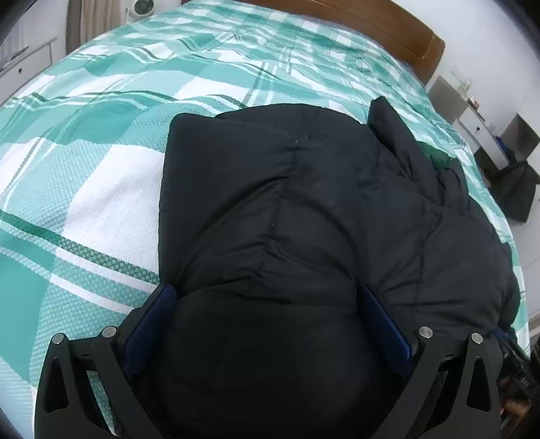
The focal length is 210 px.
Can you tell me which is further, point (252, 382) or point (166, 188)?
point (166, 188)

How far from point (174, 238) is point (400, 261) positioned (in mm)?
136

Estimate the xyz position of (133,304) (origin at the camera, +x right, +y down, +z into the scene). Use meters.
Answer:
(-0.066, 0.041, 0.083)

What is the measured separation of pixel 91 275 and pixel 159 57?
0.354 meters

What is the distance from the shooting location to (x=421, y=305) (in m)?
0.107

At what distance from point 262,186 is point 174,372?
98 millimetres

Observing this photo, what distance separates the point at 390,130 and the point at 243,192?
16.3cm

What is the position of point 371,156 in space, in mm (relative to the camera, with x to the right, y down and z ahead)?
(81, -51, 153)

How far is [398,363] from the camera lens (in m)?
0.055

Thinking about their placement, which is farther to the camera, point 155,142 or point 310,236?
point 155,142

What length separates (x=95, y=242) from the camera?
0.289 ft

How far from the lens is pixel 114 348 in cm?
5.1

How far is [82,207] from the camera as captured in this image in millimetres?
93

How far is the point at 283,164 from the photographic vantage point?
111mm

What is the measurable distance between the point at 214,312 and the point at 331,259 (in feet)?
0.201

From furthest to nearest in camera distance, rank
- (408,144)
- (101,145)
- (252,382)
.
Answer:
(408,144)
(101,145)
(252,382)

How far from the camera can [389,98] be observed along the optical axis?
0.562m

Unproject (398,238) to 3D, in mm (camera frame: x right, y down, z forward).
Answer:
(86, 13, 123)

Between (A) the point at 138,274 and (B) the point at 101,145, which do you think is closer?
(A) the point at 138,274

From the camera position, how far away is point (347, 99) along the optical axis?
1.092 ft

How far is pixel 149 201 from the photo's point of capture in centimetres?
11.1

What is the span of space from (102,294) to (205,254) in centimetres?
6.1

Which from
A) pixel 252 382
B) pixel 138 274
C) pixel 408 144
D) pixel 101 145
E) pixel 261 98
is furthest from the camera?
pixel 261 98
